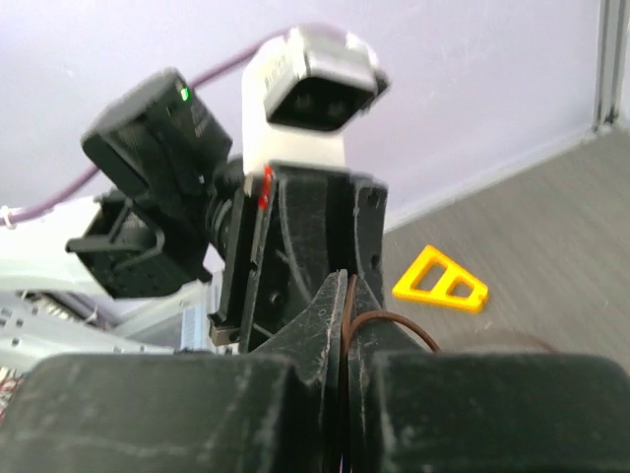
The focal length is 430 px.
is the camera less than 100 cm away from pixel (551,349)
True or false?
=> true
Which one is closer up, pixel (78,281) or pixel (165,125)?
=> pixel (165,125)
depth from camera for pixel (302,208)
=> 19.2 cm
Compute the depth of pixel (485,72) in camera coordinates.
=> 65.6 cm
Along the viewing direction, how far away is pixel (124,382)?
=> 3.5 cm
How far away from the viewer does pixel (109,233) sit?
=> 30.8 cm
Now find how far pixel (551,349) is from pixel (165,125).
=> 47.9 cm
